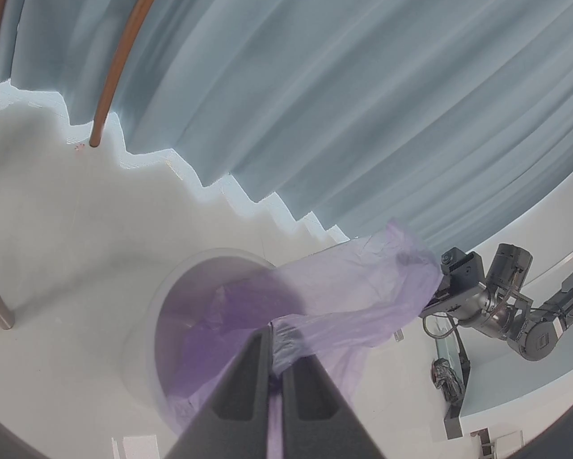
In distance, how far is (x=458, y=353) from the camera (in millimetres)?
1558

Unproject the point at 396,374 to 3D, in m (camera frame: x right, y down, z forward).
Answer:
(0.463, 0.607, 0.847)

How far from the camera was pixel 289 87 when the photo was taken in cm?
40.3

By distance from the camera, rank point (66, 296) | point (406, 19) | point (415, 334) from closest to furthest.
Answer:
point (66, 296) < point (406, 19) < point (415, 334)

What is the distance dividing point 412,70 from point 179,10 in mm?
505

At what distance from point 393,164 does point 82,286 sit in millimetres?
896

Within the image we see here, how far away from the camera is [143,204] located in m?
0.471

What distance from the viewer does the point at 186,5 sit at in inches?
11.09

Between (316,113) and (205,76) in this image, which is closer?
(205,76)

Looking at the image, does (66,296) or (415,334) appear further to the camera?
(415,334)

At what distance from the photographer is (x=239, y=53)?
1.284ft

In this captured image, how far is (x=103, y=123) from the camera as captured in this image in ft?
1.275

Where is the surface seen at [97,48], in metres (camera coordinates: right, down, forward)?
(-0.336, -0.321, 0.259)

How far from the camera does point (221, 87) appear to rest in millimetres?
437

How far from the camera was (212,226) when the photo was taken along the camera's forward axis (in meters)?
0.595

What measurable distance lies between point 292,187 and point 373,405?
2.614 feet

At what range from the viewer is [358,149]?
64.8 centimetres

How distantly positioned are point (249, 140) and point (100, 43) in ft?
1.248

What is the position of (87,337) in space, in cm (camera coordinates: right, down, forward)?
(-30.5, 17.7, 27.1)

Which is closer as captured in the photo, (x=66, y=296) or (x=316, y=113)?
(x=66, y=296)

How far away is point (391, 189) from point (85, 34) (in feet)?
3.140

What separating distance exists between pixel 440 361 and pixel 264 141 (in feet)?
5.056

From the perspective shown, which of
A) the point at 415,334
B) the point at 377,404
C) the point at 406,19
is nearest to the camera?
the point at 406,19
